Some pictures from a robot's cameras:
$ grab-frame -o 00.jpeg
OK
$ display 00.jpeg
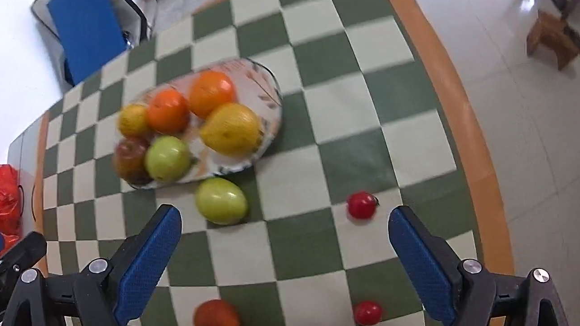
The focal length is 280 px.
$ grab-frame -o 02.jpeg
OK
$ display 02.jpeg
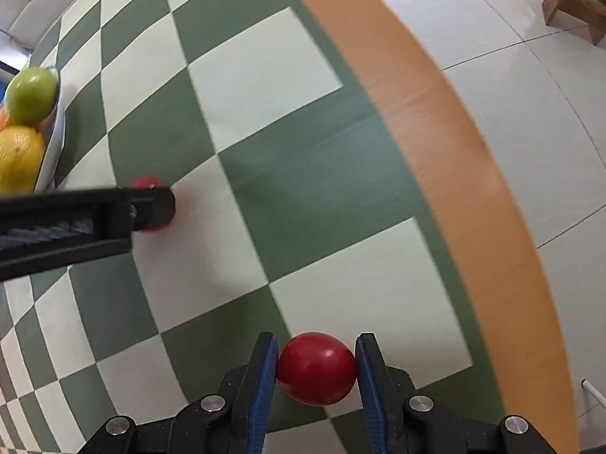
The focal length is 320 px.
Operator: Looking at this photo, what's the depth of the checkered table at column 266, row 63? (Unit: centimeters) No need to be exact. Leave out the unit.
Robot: 16
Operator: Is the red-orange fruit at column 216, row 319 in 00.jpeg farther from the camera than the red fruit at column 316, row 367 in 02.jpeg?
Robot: Yes
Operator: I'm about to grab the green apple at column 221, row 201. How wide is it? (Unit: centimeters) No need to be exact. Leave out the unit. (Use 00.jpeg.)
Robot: 6
